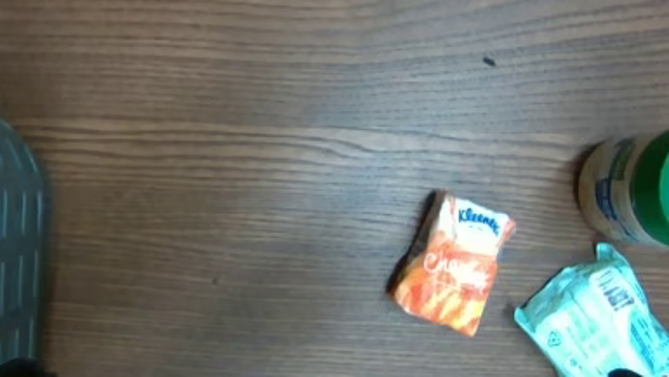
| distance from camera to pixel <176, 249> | 349 millimetres |
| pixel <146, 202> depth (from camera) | 347 millimetres |
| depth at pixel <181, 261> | 349 millimetres |
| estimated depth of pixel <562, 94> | 363 millimetres |
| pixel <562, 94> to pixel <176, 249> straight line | 263 millimetres |
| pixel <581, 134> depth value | 363 millimetres |
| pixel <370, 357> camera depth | 356 millimetres |
